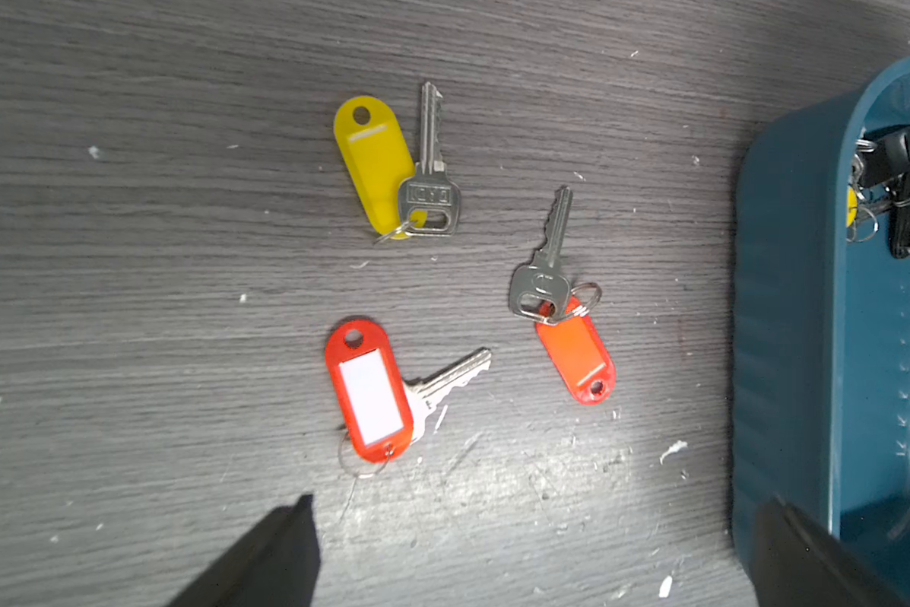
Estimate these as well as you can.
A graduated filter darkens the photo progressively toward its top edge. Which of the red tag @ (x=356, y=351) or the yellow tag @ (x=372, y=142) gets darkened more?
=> The yellow tag.
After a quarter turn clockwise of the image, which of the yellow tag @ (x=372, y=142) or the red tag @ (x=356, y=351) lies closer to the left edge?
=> The red tag.
